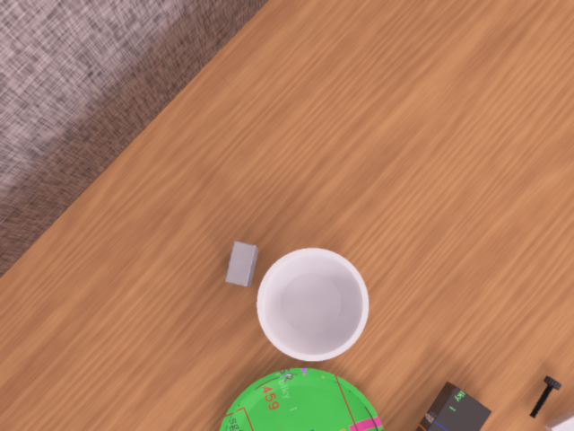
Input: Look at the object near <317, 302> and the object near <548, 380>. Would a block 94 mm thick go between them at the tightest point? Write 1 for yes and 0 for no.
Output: 1
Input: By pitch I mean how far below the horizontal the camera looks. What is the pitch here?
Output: 83°
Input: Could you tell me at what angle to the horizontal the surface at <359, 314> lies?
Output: 80°
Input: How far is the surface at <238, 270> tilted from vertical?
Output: 90°
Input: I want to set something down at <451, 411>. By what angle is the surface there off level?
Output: 0°
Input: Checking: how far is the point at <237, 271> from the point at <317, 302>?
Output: 87 mm
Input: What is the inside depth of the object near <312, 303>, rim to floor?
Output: 43 mm
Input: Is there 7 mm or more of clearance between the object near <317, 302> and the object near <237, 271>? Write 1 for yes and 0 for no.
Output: 1
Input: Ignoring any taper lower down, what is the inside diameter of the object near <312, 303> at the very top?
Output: 83 mm
